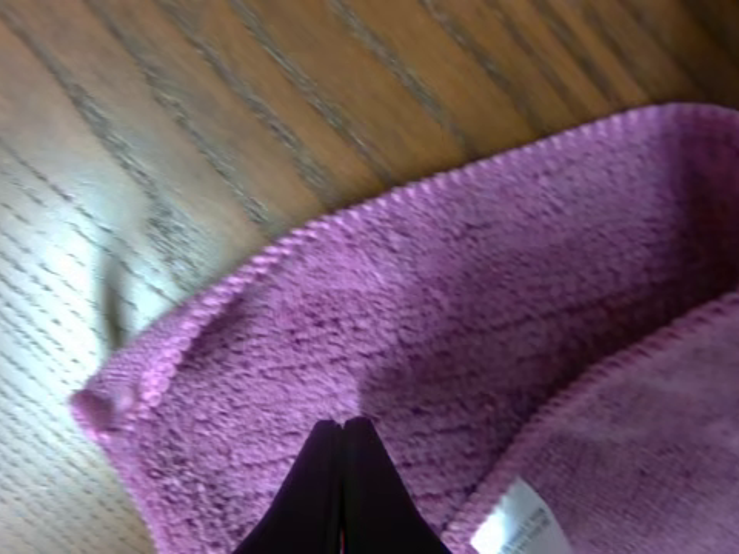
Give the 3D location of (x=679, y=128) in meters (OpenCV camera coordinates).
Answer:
(0.056, -0.027, 0.093)

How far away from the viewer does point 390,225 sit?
0.318 feet

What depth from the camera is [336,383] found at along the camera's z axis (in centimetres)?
10.6

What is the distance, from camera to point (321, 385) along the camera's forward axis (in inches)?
4.18

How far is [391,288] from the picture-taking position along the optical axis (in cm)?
10.2

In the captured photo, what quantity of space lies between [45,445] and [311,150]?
96 millimetres

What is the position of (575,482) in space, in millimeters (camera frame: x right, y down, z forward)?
(42, 42, 105)

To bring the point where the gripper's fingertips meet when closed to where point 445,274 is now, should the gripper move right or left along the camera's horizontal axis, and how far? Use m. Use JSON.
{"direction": "right", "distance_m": 0.021}

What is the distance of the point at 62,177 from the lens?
0.330ft

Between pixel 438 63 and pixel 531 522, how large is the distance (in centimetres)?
9.3

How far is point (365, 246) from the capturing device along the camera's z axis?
9.8 centimetres

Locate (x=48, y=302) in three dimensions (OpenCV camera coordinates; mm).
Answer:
(-72, 6, 107)

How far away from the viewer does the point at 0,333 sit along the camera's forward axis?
0.109 meters

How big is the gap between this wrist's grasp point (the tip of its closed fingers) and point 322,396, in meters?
0.015

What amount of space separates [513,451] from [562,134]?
0.208 ft

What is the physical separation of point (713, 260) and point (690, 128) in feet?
0.085

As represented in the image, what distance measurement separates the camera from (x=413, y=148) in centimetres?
9.9

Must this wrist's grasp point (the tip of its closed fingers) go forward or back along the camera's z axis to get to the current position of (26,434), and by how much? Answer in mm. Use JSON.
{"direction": "forward", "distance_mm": 21}

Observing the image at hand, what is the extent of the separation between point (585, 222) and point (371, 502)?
0.222 ft

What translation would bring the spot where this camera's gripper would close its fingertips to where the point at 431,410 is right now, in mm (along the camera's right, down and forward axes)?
(20, -6, 14)

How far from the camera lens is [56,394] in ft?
0.369

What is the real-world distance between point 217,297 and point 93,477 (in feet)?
0.206

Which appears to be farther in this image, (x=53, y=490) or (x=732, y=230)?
(x=53, y=490)

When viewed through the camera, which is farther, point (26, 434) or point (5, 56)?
point (26, 434)
